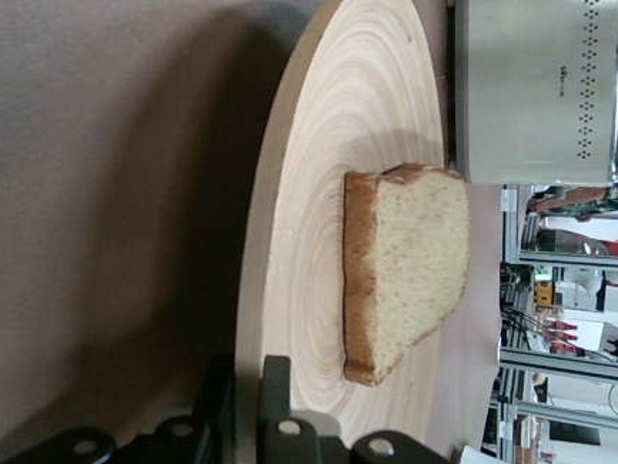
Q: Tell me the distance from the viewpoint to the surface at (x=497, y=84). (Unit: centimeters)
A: 62.2cm
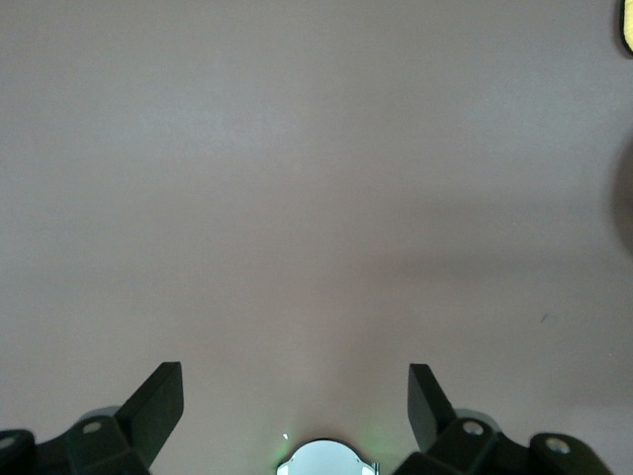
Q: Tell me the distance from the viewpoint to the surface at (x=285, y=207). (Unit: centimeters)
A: 63.7cm
